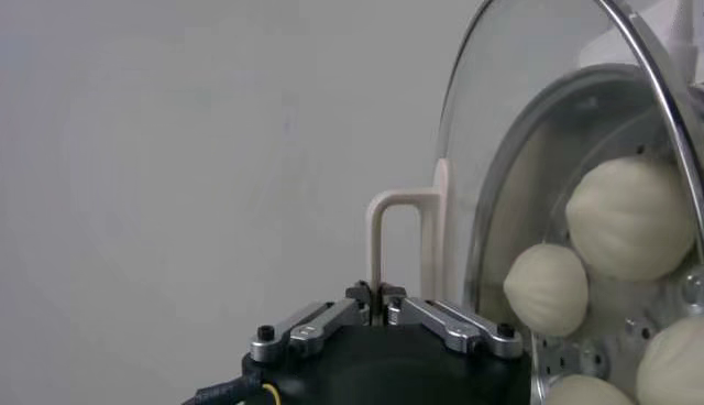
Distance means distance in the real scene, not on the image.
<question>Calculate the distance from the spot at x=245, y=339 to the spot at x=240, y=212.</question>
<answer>About 19.7 cm apart.</answer>
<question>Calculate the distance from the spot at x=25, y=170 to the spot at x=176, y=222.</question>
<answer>About 25.1 cm apart.</answer>
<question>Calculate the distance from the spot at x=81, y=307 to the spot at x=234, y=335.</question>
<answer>About 24.7 cm apart.</answer>
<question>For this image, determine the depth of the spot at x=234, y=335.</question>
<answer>Close to 56.4 cm.</answer>
